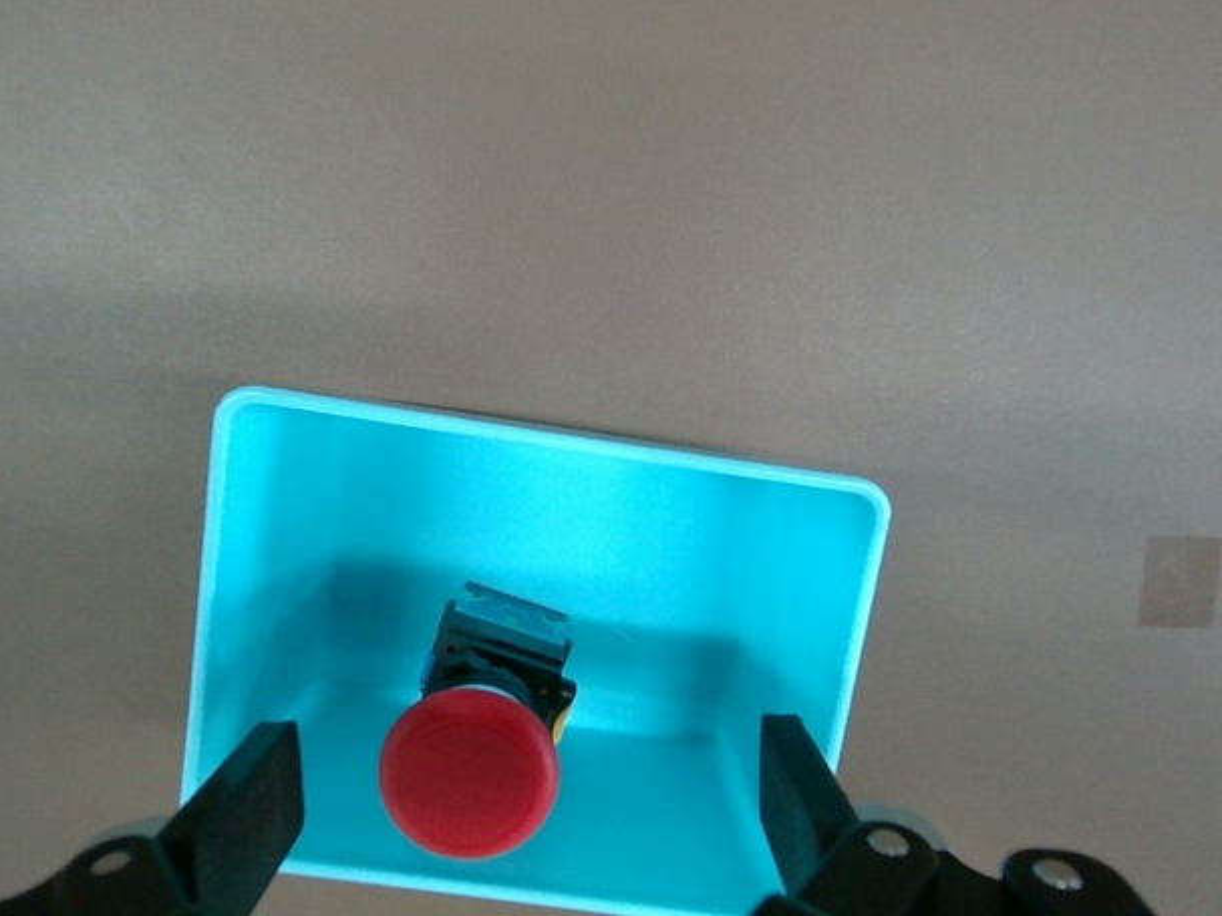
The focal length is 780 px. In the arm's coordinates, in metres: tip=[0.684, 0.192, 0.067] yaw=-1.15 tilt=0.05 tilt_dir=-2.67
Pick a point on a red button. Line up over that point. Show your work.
Red button: at (472, 772)
Where the gripper would land: (536, 724)
Offset right in the picture ≈ -0.014 m
Offset up in the picture ≈ -0.008 m
Picture right, in the arm's axes = (cos(yaw), sin(yaw)) = (cos(-1.15), sin(-1.15)) = (0.408, -0.913)
Picture up, in the arm's axes = (-sin(yaw), cos(yaw)) = (0.913, 0.408)
Move = offset right × picture right + offset up × picture up = -0.014 × (0.408, -0.913) + (-0.008) × (0.913, 0.408) = (-0.013, 0.010) m
Target = tip + move = (0.684, 0.192) + (-0.013, 0.010) = (0.671, 0.202) m
Distance to move = √((-0.013)² + 0.010²) = 0.016 m
Lined up to begin with (within 0.02 m)? 0.016 < 0.02, so yes
